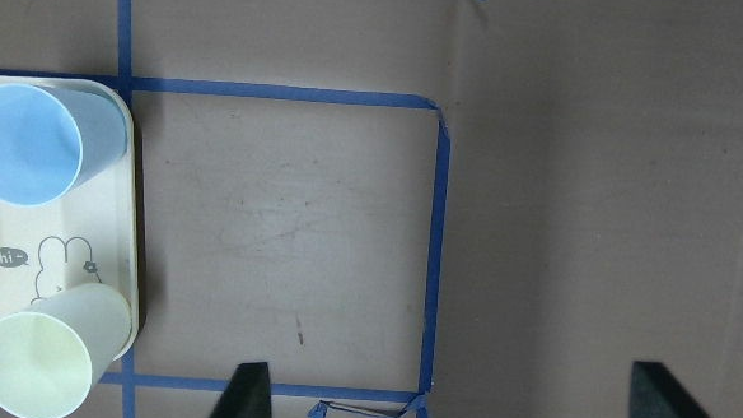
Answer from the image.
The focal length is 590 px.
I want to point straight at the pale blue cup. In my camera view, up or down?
up
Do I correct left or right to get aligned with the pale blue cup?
left
